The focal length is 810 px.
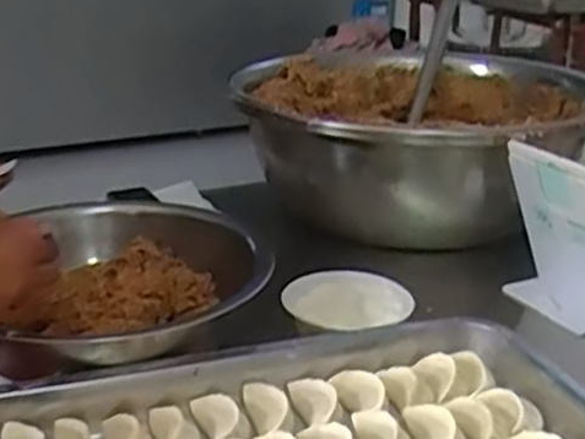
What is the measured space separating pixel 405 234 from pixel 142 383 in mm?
432

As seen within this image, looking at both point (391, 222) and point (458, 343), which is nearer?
point (458, 343)

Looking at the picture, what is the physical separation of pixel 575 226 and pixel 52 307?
479 mm

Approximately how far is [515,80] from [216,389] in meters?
0.702

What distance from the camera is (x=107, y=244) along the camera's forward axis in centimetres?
78.0

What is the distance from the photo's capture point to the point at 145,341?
1.932 feet

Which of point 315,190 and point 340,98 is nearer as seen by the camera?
point 315,190

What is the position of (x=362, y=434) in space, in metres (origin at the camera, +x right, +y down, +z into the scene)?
(0.049, 0.152, 0.573)

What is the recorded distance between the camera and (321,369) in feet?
2.111

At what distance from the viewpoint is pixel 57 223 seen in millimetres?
798

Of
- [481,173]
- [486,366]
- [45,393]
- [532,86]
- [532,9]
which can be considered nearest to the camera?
[45,393]

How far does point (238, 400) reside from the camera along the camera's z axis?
0.606 metres

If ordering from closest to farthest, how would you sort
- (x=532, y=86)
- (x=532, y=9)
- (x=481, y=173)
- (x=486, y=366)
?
(x=486, y=366), (x=481, y=173), (x=532, y=86), (x=532, y=9)

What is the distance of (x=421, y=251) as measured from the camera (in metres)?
0.949

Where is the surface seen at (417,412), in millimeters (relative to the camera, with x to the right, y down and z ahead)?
(91, 140, 590)

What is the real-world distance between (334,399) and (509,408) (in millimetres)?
131

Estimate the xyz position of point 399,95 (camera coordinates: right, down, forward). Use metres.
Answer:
(0.157, -0.184, 1.201)

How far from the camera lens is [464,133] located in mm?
837

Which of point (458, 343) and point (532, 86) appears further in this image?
point (532, 86)

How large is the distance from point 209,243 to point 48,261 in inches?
8.26

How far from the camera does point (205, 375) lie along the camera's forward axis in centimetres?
60.5

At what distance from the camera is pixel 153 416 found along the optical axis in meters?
0.580

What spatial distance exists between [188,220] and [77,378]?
0.234 m
